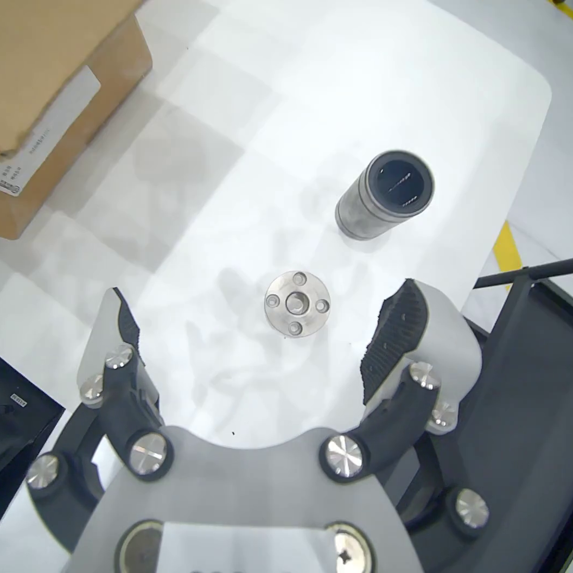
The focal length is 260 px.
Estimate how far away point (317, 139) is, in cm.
26.0
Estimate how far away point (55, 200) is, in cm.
25.3
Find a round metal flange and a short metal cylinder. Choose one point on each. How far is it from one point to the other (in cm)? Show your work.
Round metal flange: at (296, 301), depth ≈ 22.8 cm
Short metal cylinder: at (393, 190), depth ≈ 20.3 cm
Offset in the image plane ≈ 11.9 cm
Depth offset = 22.8 - 20.3 = 2.5 cm
Distance = √(offset in the image plane² + depth offset²) = √(11.9² + 2.5²) = 12.2 cm
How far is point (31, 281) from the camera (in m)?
0.245
